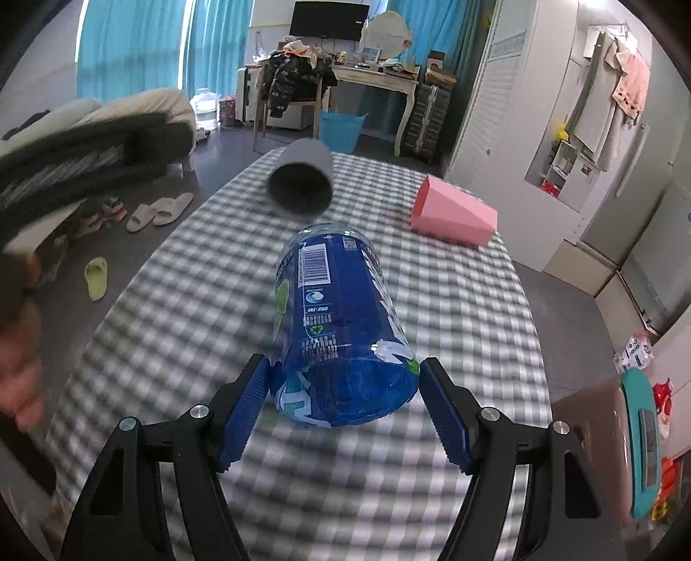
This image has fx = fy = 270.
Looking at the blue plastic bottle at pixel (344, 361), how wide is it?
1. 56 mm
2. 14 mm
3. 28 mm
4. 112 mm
1
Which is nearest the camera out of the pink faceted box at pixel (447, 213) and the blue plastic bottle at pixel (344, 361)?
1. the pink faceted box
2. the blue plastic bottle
2
